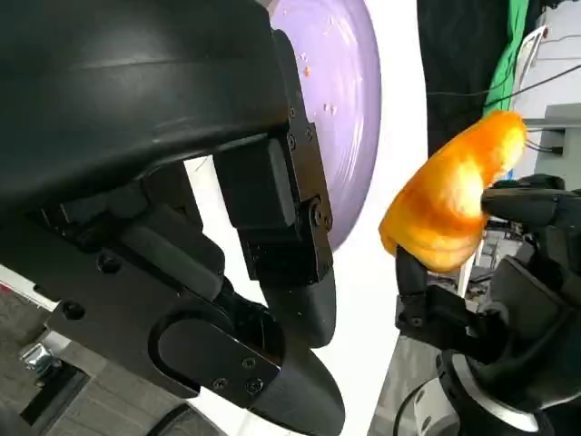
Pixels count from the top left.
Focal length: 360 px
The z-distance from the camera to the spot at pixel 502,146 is 18 cm.
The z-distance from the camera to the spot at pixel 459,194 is 18 cm.
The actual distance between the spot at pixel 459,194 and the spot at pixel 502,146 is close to 3 cm.
